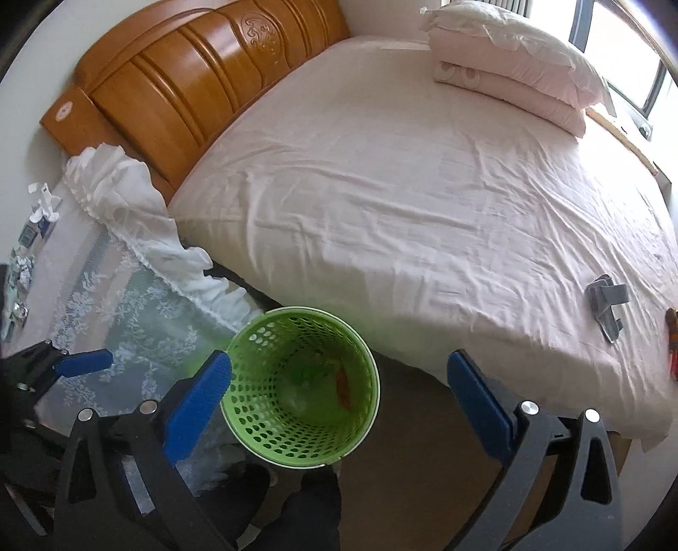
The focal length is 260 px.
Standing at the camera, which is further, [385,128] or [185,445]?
[385,128]

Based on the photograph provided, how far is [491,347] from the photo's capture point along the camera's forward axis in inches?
15.24

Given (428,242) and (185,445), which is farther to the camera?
(428,242)

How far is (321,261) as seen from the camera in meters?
0.480

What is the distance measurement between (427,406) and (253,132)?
1.043 m

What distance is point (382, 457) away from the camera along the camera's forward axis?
2.399 ft

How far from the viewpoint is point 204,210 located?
0.582 metres

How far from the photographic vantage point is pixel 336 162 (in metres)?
0.580

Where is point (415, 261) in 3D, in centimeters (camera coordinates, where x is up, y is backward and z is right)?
(3.2, -45.2, 13.9)

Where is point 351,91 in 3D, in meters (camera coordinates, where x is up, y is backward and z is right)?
(0.632, -0.715, 0.047)

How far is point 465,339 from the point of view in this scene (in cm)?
40.1

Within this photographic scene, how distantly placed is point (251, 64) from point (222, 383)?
1015 mm

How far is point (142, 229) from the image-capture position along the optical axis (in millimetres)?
238

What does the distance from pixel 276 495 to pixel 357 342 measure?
33.53 inches

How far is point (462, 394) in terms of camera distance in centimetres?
9.0

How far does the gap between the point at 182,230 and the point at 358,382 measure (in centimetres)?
59.4

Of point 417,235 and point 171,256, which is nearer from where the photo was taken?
point 171,256

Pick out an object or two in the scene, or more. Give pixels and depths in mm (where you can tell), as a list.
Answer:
- wooden headboard (190,80): 510 mm
- pink sheet (424,190): 520 mm
- lace-covered table (106,305)
- grey holder (606,300)
